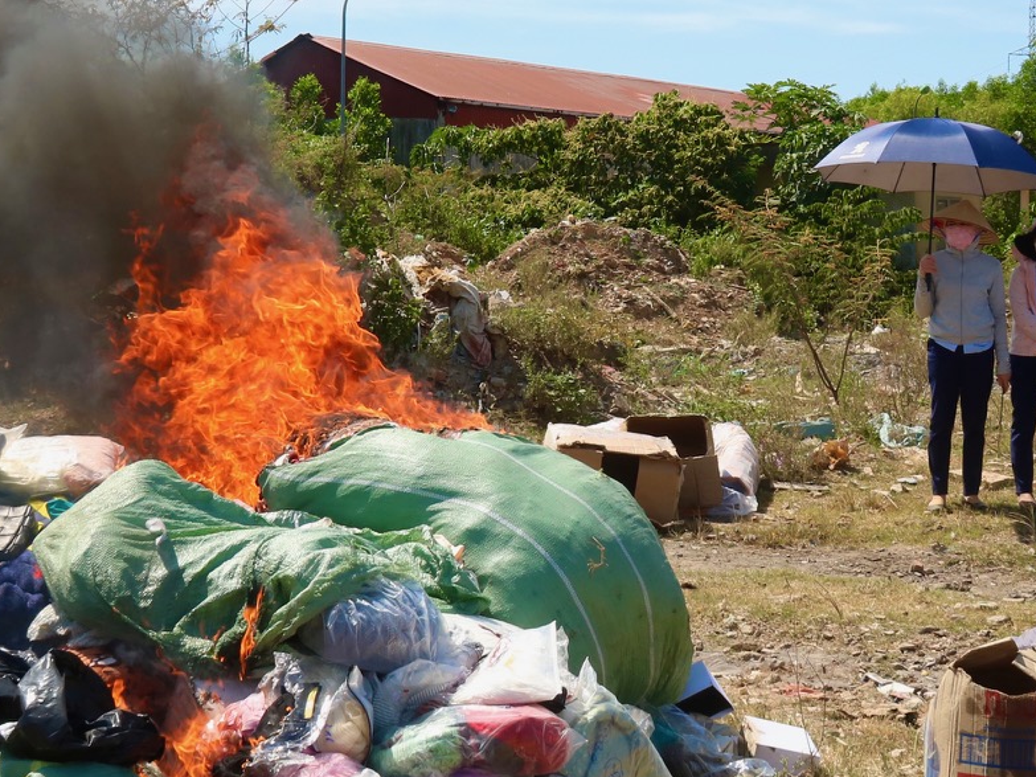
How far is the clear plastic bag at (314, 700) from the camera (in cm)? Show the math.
Opposite edges: (259, 728), (372, 728)
True size ≈ 27.3 cm
Apparent size = 372 - 259 = 113 px
Focal length ≈ 1510 px
Depth = focal length · true size / apparent size = 1510 · 27.3 / 113 = 364.8 cm
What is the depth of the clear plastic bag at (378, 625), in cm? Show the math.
Opposite edges: (301, 631), (440, 631)
True size ≈ 35.1 cm
Apparent size = 440 - 301 = 139 px
Depth = focal length · true size / apparent size = 1510 · 35.1 / 139 = 381.3 cm
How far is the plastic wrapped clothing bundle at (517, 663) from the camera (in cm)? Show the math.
Opposite edges: (455, 689), (569, 678)
True size ≈ 29.5 cm
Apparent size = √((569 - 455)² + (689 - 678)²) = 115 px
Depth = focal length · true size / apparent size = 1510 · 29.5 / 115 = 387.3 cm
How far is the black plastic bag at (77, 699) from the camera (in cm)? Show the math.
Opposite edges: (4, 740), (164, 740)
True size ≈ 36.4 cm
Apparent size = 164 - 4 = 160 px
Depth = focal length · true size / apparent size = 1510 · 36.4 / 160 = 343.5 cm
